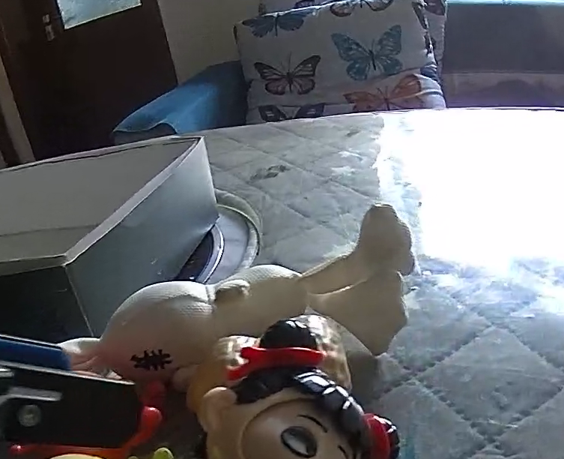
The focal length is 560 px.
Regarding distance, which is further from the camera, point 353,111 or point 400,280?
point 353,111

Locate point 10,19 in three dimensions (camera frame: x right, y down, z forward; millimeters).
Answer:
(-1257, -1071, 2322)

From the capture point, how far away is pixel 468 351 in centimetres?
25.3

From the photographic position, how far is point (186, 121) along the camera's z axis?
1486 millimetres

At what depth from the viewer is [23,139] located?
252.2 cm

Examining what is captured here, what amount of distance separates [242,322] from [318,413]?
92 millimetres

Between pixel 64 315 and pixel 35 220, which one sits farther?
pixel 35 220

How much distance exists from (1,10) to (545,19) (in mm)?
2255

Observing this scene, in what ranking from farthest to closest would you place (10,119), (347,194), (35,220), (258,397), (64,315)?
(10,119)
(35,220)
(347,194)
(64,315)
(258,397)

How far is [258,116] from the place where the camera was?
5.634 ft

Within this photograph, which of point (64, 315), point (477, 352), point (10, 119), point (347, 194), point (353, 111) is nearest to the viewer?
point (477, 352)

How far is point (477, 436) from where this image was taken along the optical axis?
0.205 meters

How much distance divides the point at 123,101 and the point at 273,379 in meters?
2.509

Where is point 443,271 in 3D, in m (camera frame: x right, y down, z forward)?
(0.095, 0.022, 0.320)

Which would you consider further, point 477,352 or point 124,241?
point 124,241

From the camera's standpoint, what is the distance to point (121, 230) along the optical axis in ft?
1.008

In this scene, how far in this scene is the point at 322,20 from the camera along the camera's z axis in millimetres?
1641

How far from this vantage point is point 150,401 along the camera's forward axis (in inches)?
9.65

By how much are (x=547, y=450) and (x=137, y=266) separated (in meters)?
0.243

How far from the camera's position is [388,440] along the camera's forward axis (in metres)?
0.184

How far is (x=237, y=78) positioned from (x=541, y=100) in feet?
3.247

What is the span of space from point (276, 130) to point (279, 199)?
208 mm

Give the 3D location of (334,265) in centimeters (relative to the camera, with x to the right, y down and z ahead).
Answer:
(2.5, 1.7, 26.7)
